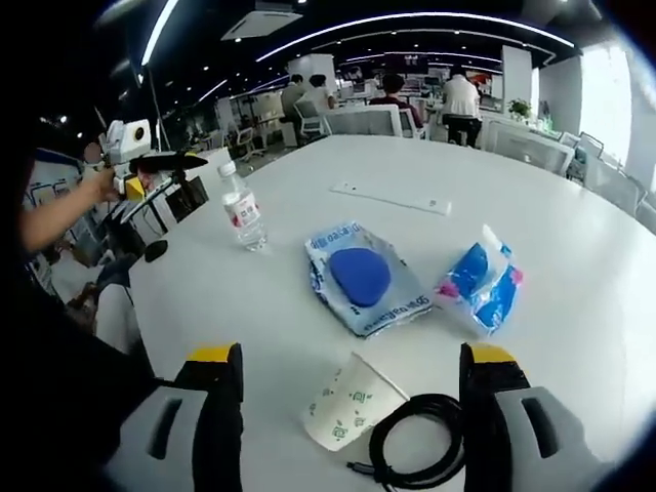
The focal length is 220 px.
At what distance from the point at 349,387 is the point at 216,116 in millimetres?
6004

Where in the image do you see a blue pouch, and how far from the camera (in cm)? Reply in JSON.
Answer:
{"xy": [364, 280], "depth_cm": 30.4}

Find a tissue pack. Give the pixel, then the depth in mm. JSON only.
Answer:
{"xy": [480, 289], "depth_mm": 215}

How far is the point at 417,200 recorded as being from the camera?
469 mm

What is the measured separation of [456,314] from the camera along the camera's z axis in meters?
0.25

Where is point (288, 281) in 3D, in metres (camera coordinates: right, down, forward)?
(-0.092, 0.051, 0.340)

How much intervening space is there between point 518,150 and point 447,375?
3.178ft

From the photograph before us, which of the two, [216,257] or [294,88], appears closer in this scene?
[216,257]

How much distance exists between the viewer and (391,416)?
16.3 centimetres

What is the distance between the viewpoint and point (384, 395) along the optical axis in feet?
0.47

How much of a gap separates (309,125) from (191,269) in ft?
9.60

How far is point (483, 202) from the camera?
43.6 centimetres

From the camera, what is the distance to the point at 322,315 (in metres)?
0.29

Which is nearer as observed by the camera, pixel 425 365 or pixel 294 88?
pixel 425 365

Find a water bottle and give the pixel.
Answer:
(244, 209)

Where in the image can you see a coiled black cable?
(415, 441)

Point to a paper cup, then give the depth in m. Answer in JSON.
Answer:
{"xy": [346, 403], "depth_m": 0.140}

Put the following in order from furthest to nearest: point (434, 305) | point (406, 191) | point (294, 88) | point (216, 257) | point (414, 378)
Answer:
point (294, 88)
point (406, 191)
point (216, 257)
point (434, 305)
point (414, 378)

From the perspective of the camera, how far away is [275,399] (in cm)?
20.1

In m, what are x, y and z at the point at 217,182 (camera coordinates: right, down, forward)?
(-1.342, -0.702, 1.917)

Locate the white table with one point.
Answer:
[574, 338]

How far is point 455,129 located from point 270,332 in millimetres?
2708

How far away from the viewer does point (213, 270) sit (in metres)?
0.39
